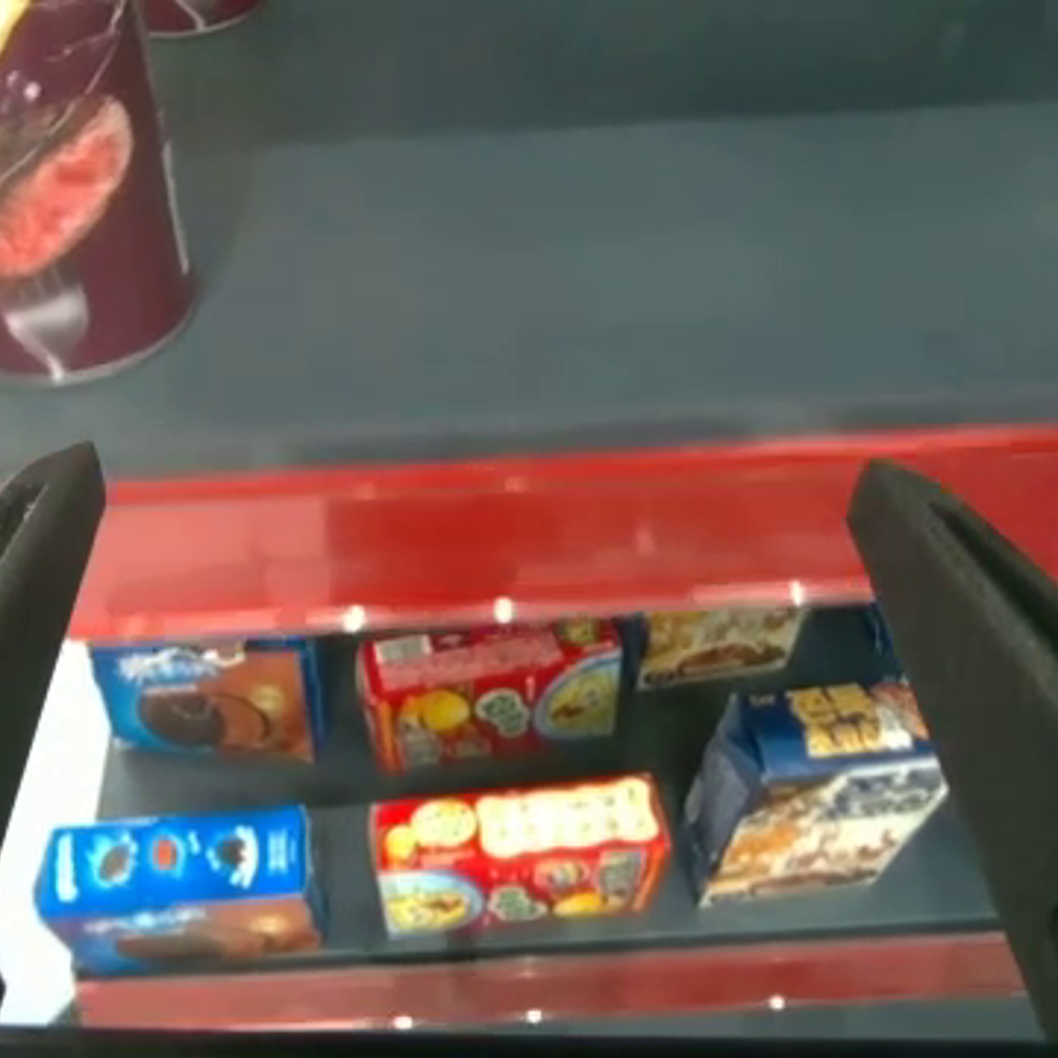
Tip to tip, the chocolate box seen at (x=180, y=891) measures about 5.3 in.
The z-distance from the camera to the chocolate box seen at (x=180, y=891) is 18.4 in.
